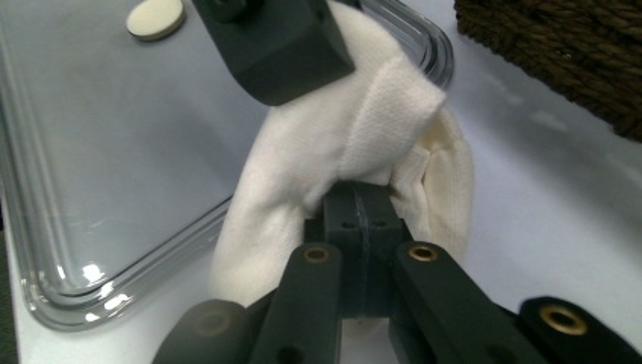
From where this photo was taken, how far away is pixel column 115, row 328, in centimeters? Estimated at 12 cm.
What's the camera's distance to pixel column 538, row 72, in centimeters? Around 13 cm.
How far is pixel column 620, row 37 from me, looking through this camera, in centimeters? 10 cm from the camera.
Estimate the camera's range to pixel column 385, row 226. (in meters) Roughly 0.07 m.
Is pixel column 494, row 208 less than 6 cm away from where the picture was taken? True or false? False.
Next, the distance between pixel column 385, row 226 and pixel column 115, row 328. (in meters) Somewhere around 0.11 m.
